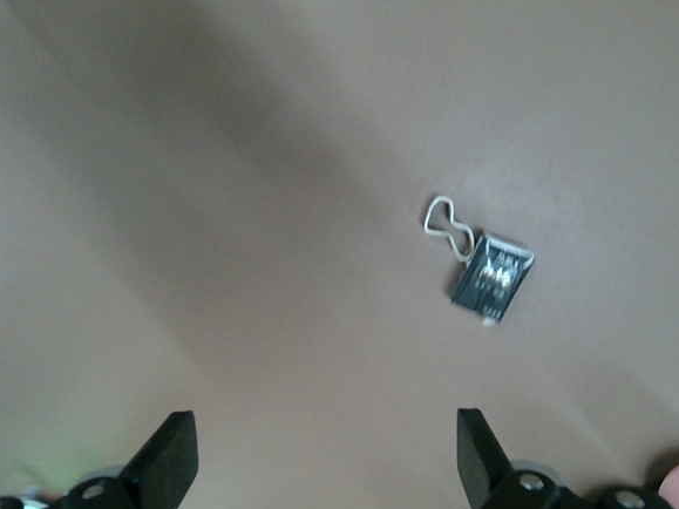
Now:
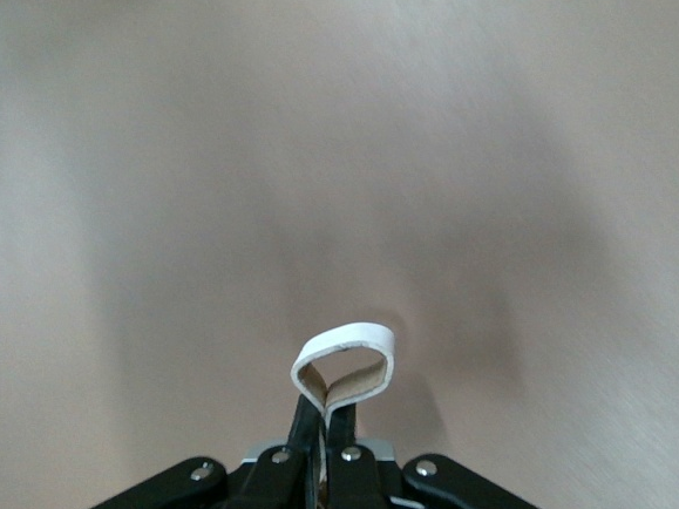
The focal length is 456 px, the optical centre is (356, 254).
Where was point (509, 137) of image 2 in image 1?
[382, 13]
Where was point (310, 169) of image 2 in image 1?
[298, 52]
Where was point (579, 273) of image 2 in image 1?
[424, 62]
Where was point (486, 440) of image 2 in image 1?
[408, 140]
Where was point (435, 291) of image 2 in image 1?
[371, 88]
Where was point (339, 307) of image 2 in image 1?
[333, 110]
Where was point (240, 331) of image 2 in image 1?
[290, 139]
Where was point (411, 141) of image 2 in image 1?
[341, 25]
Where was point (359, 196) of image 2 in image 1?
[325, 58]
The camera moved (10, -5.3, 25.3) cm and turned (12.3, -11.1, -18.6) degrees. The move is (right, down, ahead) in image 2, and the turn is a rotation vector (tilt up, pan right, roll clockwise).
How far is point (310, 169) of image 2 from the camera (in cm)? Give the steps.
Same point in image 1: (298, 52)
Lens distortion: small
Without the rotation = (298, 52) rotated by (-12.3, 11.1, 18.6) degrees = (435, 165)
Parallax in x = 435 − 310 = 125 px
Pixels from centre = 435 − 356 = 79 px
Depth = (focal length × move right − pixels from centre × move ahead) / parallax = (456 × 10 − 79 × 25.3) / 125 = (4560 − 1998.7) / 125 = 2561.3 / 125 = 20.5 cm
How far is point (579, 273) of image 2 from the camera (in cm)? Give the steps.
Same point in image 1: (424, 62)
Lens distortion: small
Without the rotation = (424, 62) rotated by (-12.3, 11.1, 18.6) degrees = (553, 205)
Parallax in y = 205 − 273 = -68 px
Pixels from centre = 205 − 254 = -49 px
Depth = (focal length × move down − pixels from centre × move ahead) / parallax = (456 × (-5.3) − (-49) × 25.3) / (-68) = (-2416.8 − (-1239.7)) / (-68) = -1177.1 / (-68) = 17.3 cm
